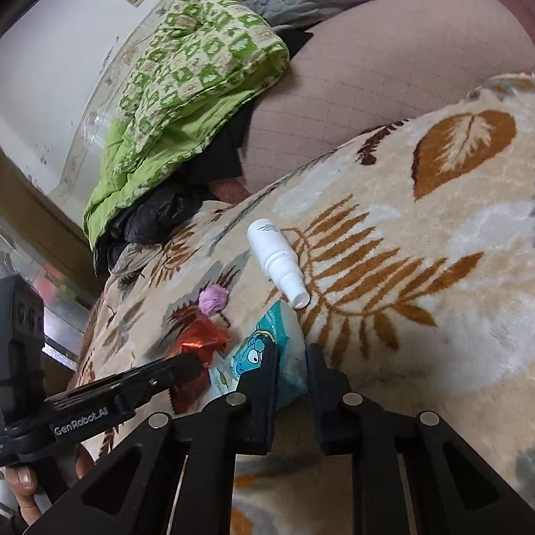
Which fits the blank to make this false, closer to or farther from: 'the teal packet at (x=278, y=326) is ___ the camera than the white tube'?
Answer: Farther from.
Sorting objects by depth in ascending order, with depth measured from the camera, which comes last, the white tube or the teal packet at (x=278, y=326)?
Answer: The white tube.
